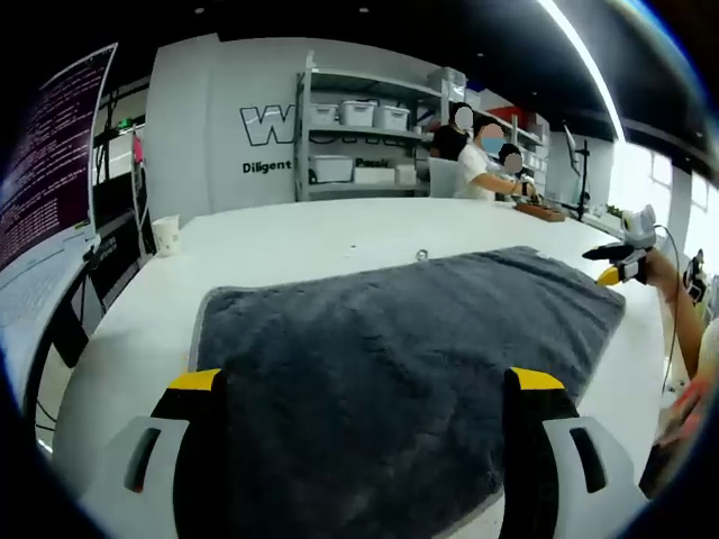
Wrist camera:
<question>Is the camera closer to the white table @ (281, 241) than to the spot at (502, 321)? Yes or no?</question>
<answer>No.</answer>
<question>How far away does the spot at (219, 142) sit from the point where this was shot, in centimetres?</question>
<answer>187.7 centimetres.</answer>
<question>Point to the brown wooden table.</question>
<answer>Not found.</answer>
